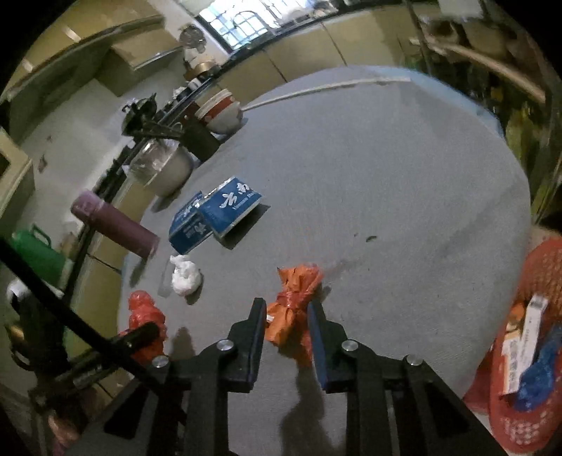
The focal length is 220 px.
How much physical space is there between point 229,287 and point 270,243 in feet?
0.226

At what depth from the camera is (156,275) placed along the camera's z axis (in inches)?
14.39

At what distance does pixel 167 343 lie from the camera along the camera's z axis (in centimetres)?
25.7

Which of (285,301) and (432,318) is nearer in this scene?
(432,318)

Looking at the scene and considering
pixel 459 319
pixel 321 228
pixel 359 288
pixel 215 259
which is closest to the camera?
pixel 459 319

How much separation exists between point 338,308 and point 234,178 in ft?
0.662

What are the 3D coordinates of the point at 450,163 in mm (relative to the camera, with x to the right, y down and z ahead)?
(164, -84, 155)

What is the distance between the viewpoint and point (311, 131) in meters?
0.310

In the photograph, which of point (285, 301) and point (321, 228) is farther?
point (321, 228)

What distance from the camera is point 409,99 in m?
0.223

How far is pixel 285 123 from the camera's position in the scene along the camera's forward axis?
0.373 meters

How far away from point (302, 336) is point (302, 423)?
7.6cm

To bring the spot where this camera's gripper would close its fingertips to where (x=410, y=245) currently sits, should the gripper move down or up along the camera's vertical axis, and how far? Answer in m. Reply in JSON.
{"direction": "up", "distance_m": 0.039}

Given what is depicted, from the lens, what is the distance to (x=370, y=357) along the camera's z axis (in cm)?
7.0

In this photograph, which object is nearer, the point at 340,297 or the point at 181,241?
the point at 340,297

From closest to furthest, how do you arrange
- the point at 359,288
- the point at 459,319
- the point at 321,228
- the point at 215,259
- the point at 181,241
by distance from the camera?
1. the point at 459,319
2. the point at 359,288
3. the point at 321,228
4. the point at 215,259
5. the point at 181,241

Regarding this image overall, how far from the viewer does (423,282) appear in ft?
0.436

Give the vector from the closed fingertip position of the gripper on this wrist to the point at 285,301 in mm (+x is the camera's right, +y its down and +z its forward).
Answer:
(-1, 5, 34)

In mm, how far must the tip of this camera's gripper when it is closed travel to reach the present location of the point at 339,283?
61

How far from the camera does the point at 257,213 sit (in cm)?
27.5

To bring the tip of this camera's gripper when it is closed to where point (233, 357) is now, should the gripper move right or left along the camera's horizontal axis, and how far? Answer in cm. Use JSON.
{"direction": "left", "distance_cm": 2.2}

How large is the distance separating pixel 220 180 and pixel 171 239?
0.489 feet

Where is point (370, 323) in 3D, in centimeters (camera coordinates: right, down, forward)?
(6.3, 5.5, 14.3)

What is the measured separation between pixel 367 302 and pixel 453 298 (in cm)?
6.7

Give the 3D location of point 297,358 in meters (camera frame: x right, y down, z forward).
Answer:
(0.010, 0.090, 0.160)

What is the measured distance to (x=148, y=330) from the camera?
0.174m

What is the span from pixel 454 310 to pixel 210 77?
1.738 m
